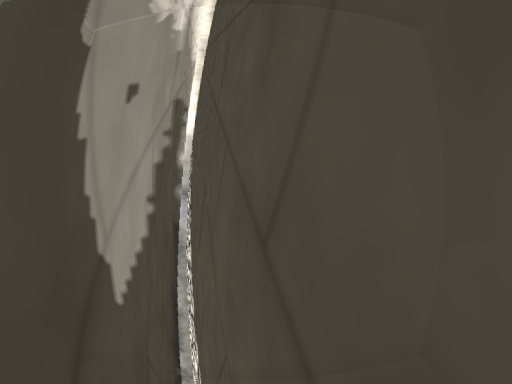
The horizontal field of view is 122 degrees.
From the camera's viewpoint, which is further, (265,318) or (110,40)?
(265,318)

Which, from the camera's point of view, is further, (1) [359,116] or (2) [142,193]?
(2) [142,193]

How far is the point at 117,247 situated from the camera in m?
0.148

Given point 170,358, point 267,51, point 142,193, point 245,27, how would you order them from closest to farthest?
1. point 267,51
2. point 142,193
3. point 245,27
4. point 170,358

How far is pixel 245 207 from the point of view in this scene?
204mm

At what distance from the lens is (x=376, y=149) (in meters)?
0.064

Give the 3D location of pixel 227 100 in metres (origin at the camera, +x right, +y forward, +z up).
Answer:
(-0.044, 0.353, 0.142)

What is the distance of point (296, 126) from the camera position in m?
0.118

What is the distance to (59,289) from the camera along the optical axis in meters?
0.062

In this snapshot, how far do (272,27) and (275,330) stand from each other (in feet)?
0.716

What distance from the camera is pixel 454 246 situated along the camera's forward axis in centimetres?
3.8

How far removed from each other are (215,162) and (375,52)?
383 millimetres

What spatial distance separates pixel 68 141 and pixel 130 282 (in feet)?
0.517

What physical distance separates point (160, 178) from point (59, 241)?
37.9cm

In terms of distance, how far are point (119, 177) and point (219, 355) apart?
0.305 meters

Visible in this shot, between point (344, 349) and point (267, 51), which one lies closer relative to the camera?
point (344, 349)

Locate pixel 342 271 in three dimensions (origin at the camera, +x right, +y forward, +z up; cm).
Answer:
(3.0, 7.5, -2.7)

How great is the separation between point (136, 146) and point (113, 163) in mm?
69

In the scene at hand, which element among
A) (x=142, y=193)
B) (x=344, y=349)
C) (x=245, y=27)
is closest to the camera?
(x=344, y=349)

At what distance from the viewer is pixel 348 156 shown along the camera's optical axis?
0.254 feet

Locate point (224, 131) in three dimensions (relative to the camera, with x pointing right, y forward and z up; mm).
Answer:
(-48, 353, 91)

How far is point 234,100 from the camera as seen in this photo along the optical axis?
0.965 feet

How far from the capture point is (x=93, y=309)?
0.302 feet
